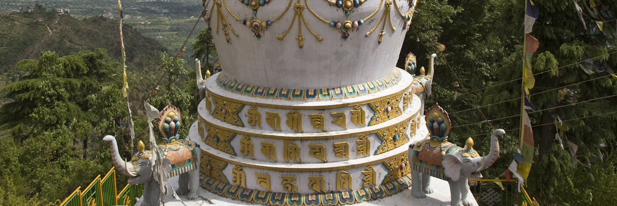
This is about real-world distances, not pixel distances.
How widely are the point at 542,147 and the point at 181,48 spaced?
830 cm

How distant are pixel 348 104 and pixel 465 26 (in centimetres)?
1225

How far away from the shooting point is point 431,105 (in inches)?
698

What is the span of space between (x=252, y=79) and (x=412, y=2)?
8.18 feet

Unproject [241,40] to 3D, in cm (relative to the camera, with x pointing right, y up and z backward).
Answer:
(-91, 85, -810)

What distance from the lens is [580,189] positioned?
42.7 ft

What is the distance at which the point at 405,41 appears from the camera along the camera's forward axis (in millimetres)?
18282

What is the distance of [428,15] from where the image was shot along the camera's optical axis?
671 inches

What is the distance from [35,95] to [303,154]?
51.1 ft

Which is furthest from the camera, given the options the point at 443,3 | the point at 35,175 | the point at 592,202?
the point at 443,3

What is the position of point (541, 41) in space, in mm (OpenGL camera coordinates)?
(4871, 1284, -12970)

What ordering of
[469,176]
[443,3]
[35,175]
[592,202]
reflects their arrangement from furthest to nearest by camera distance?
[443,3], [35,175], [592,202], [469,176]

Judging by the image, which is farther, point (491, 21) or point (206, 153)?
point (491, 21)

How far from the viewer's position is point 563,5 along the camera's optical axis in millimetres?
12280

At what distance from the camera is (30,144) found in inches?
637

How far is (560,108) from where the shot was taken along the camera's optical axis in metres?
13.1

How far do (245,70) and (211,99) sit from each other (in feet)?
2.63

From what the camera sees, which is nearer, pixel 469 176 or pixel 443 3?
pixel 469 176

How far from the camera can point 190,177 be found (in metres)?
8.17

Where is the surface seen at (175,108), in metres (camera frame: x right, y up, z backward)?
(-1.84, -0.08, -8.22)

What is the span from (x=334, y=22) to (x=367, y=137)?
1.66 meters

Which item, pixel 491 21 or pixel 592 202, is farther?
pixel 491 21

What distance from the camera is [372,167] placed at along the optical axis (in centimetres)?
831
